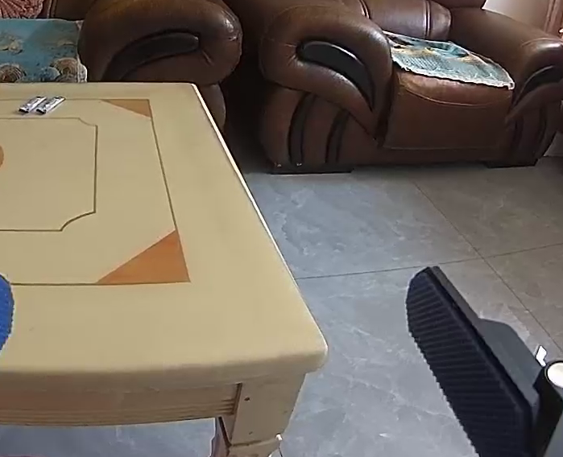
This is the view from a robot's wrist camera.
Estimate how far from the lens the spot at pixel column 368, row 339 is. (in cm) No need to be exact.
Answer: That's 115 cm.
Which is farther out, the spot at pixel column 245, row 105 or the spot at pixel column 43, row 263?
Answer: The spot at pixel column 245, row 105.
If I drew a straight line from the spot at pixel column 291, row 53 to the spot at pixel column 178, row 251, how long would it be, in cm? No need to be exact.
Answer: About 111 cm.
